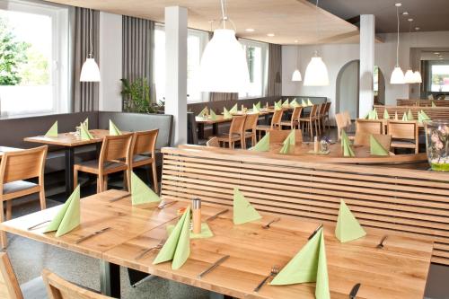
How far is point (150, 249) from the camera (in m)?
2.029
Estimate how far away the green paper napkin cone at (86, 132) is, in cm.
556.2
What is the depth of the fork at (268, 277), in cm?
178.4
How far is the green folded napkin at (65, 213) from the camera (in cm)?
228.9
